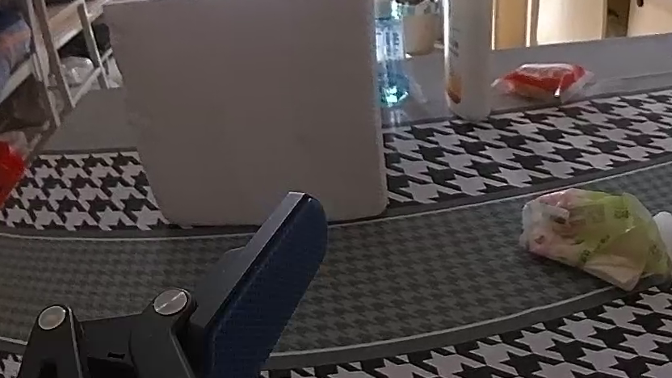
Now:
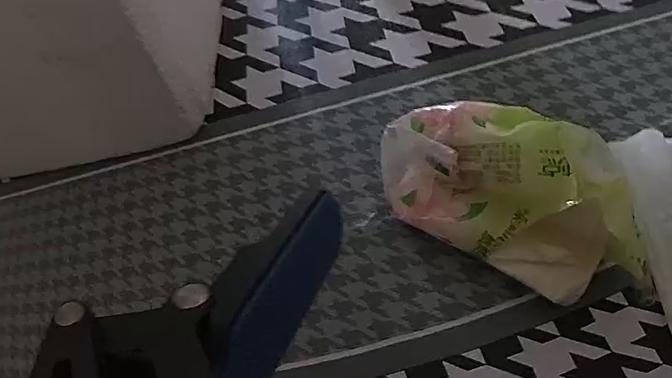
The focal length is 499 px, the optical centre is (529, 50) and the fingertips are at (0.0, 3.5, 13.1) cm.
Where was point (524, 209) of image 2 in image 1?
[606, 235]
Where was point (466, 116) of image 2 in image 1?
[573, 195]
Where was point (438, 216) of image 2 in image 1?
[558, 246]
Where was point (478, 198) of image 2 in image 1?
[579, 238]
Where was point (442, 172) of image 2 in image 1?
[559, 223]
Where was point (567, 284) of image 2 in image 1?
[628, 276]
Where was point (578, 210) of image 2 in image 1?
[634, 233]
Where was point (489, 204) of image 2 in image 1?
[585, 239]
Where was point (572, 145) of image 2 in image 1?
[630, 204]
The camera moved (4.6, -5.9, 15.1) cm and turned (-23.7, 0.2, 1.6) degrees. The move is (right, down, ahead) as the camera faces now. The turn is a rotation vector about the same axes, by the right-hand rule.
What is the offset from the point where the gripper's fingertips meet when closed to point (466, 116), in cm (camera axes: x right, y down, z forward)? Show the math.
In image 1: (573, 195)
Lens distortion: small
With the camera's turn undone = (573, 195) rotated by (23.7, -0.2, -1.6) degrees = (571, -17)
Parallax in y = -17 - 116 = -133 px
Pixels from centre = -17 - 50 = -67 px
Depth = (focal length · move down - pixels from centre · move ahead) / parallax = (499 · (-5.9) - (-67) · 15.1) / (-133) = (-2944.1 - (-1011.7)) / (-133) = -1932.4 / (-133) = 14.5 cm
Right of the camera = (x - centre x) · depth / focal length = (466 - 529) · 14.5 / 499 = -1.8 cm
Down from the camera = (y - centre y) · depth / focal length = (116 - 50) · 14.5 / 499 = 1.9 cm
From the fingertips = (right, down, depth) - fingertips = (-1.8, 1.9, 14.5) - (0.0, 3.5, 13.1) = (-1.8, -1.6, 1.4) cm
Would closing now pinch that exact spot? no
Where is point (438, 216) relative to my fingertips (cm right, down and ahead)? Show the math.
In image 1: (558, 246)
Lens distortion: small
With the camera's turn undone = (558, 246) rotated by (23.7, -0.2, -1.6) degrees = (557, 30)
Parallax in y = 30 - 216 = -186 px
Pixels from centre = 30 - 50 = -20 px
Depth = (focal length · move down - pixels from centre · move ahead) / parallax = (499 · (-5.9) - (-20) · 15.1) / (-186) = (-2944.1 - (-302)) / (-186) = -2642.1 / (-186) = 14.2 cm
Right of the camera ≈ -2.7 cm
Down from the camera ≈ 4.9 cm
From the fingertips = (right, down, depth) - fingertips = (-2.7, 4.9, 14.2) - (0.0, 3.5, 13.1) = (-2.7, 1.4, 1.1) cm
Would closing now pinch that exact spot? maybe
